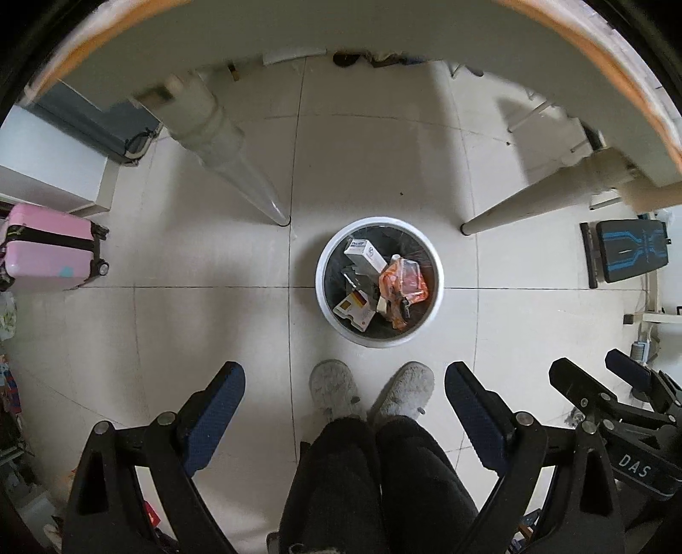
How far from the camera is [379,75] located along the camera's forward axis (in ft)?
2.42

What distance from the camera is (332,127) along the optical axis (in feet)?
2.41

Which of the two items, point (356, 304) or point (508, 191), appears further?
point (508, 191)

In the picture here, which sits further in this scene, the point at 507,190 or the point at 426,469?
the point at 507,190

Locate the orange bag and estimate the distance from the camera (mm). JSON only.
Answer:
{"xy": [403, 279], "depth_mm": 510}

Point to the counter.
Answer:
(383,38)

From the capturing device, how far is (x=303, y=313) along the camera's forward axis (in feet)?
2.39

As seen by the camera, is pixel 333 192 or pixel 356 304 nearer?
pixel 356 304

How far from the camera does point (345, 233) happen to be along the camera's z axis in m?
0.48

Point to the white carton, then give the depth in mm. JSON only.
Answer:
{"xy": [366, 252], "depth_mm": 488}

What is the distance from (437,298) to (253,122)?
0.82 metres

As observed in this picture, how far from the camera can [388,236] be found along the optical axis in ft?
1.73

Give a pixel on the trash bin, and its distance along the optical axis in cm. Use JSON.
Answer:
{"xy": [325, 260], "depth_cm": 47.9}

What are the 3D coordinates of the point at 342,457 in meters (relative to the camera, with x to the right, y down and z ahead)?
(0.000, 0.320, 0.432)

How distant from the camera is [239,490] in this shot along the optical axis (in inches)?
28.14

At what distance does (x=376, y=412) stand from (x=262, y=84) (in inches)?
48.64

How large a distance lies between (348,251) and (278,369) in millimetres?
431

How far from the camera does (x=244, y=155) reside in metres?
0.31

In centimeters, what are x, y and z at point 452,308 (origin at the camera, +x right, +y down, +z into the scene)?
(33.5, 5.2, 74.9)

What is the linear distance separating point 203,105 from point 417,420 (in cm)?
90.4

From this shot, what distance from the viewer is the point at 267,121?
728 millimetres
